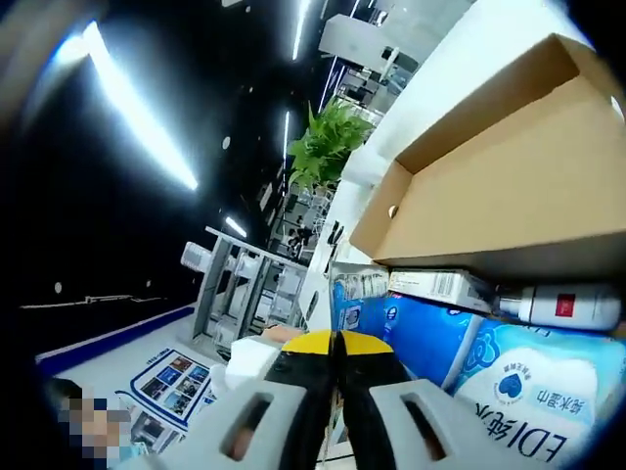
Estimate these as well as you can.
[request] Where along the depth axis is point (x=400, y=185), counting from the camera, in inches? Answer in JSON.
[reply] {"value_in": 11.2}
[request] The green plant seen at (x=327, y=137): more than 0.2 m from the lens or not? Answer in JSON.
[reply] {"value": true}
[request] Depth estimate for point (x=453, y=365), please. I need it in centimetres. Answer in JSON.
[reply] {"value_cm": 11.3}
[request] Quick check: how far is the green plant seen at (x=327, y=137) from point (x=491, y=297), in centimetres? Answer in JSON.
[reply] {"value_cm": 62.2}
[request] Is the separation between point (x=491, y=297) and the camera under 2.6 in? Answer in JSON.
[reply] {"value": false}
